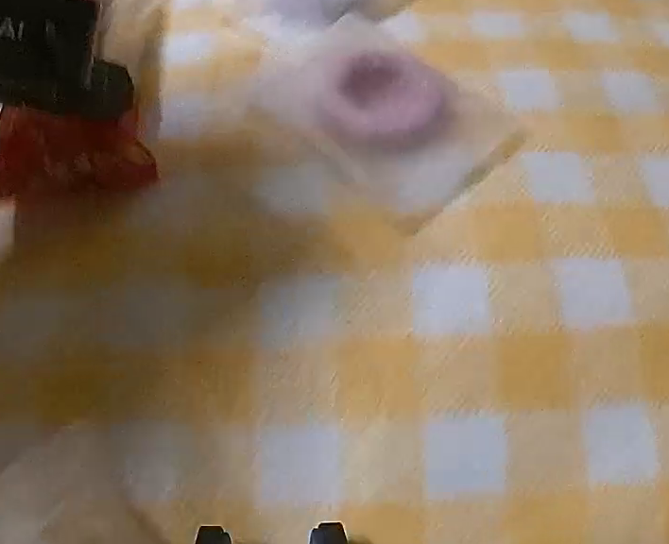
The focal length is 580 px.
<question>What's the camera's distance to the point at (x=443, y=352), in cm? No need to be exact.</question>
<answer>Close to 14 centimetres.</answer>
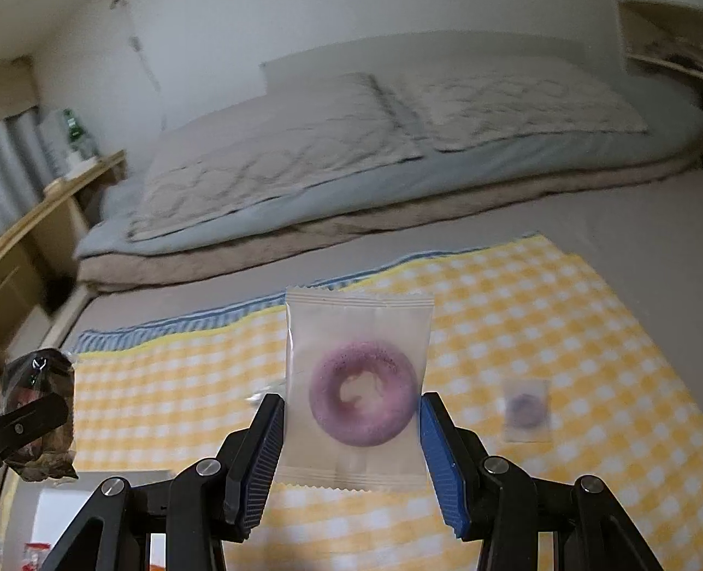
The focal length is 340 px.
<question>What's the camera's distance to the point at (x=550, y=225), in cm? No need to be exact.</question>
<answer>Close to 56 centimetres.</answer>
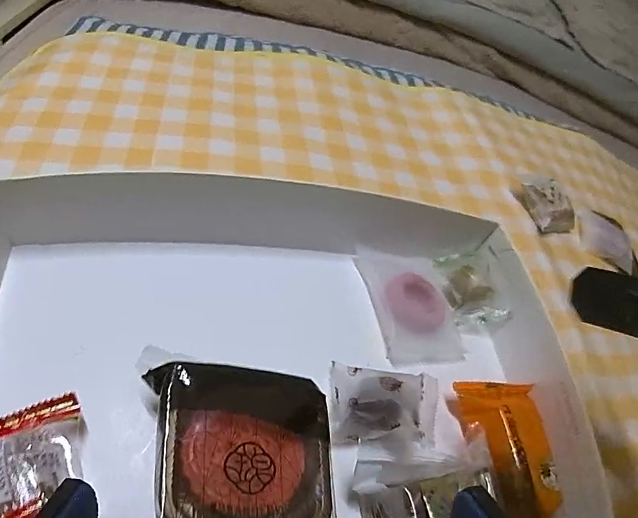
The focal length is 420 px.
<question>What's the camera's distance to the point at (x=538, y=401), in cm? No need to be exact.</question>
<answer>Close to 23 centimetres.</answer>
